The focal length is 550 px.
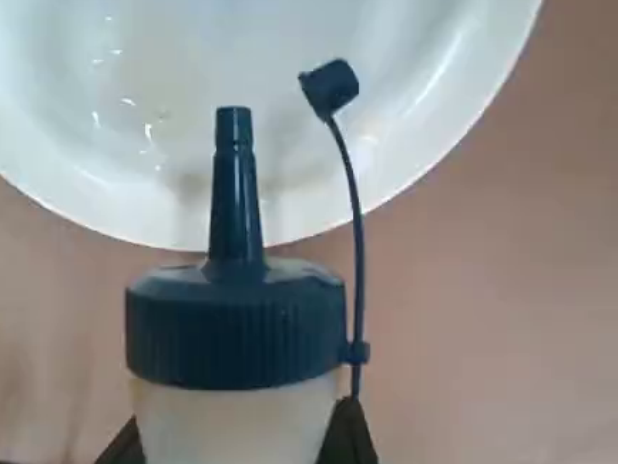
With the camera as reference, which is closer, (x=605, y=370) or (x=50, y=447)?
(x=50, y=447)

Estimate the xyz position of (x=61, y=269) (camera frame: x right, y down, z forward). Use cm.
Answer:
(-10.7, 1.6, 23.2)

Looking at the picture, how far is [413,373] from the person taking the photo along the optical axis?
37.8 cm

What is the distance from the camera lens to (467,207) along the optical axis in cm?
27.0

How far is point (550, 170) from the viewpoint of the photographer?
26.6cm

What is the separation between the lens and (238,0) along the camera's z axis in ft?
0.572

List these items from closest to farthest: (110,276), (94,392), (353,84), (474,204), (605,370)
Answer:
(353,84)
(110,276)
(474,204)
(94,392)
(605,370)

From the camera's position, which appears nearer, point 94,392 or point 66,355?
point 66,355

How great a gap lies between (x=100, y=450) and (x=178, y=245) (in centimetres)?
21.4

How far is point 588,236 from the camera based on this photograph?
12.39 inches

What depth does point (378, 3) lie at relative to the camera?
18.5 centimetres

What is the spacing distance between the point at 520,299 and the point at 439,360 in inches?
2.71

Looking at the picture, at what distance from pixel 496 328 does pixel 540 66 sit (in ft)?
0.626

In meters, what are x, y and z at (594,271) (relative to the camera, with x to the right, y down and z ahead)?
(0.174, 0.024, 0.343)

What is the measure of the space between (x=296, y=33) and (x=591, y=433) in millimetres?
553

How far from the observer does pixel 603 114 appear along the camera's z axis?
0.819ft

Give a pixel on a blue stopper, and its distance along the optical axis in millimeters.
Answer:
(329, 87), 191 millimeters

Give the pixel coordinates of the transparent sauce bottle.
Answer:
(238, 463)

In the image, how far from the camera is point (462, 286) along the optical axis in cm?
31.7
